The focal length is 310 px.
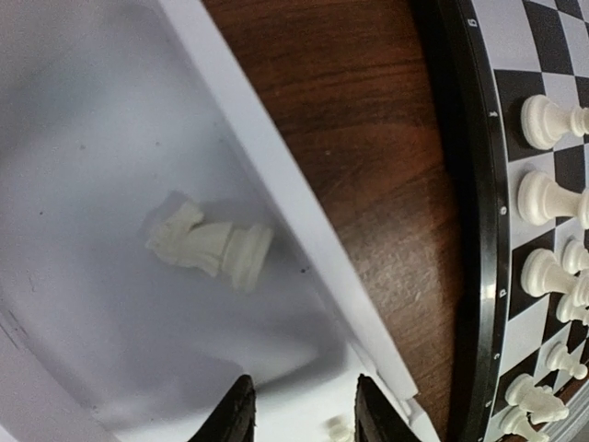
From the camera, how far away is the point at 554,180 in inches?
3.75

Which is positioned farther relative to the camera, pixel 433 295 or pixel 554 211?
pixel 433 295

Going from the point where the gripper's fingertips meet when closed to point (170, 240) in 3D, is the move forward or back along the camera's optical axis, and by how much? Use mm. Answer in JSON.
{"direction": "back", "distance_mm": 19}

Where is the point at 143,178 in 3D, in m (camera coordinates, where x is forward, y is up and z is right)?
(0.074, 0.014, -0.042)

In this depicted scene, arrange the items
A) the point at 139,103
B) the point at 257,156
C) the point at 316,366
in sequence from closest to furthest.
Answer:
the point at 257,156
the point at 139,103
the point at 316,366

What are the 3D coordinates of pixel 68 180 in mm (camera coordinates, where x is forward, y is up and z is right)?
(69, 14, -65)

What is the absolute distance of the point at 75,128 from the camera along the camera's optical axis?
6.6 centimetres

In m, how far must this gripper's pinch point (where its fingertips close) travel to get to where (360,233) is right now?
0.055

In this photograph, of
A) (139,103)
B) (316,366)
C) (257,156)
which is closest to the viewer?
(257,156)

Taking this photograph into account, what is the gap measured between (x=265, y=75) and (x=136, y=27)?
0.040 meters

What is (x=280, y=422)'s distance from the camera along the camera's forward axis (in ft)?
0.331

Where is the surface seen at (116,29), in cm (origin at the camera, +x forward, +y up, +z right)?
(6.3, 5.5, -5.2)

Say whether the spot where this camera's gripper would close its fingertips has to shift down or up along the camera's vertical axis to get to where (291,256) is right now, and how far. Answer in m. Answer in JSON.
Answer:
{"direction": "up", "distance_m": 0.045}

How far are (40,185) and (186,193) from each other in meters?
0.046

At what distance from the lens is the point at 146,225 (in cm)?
7.7

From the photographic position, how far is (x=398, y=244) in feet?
0.331

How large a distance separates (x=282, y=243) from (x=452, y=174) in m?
0.063

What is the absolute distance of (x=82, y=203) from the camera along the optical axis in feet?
0.233

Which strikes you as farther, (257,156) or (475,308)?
(475,308)

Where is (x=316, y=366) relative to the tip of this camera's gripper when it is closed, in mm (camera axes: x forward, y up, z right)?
(6, 7, 3)

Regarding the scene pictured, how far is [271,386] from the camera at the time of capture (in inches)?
3.80

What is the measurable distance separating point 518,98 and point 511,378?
0.406ft

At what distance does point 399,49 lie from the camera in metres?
0.087

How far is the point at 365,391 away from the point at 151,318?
0.067m

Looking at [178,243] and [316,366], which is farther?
[316,366]

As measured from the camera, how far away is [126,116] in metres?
0.070

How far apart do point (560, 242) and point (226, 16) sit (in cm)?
15.3
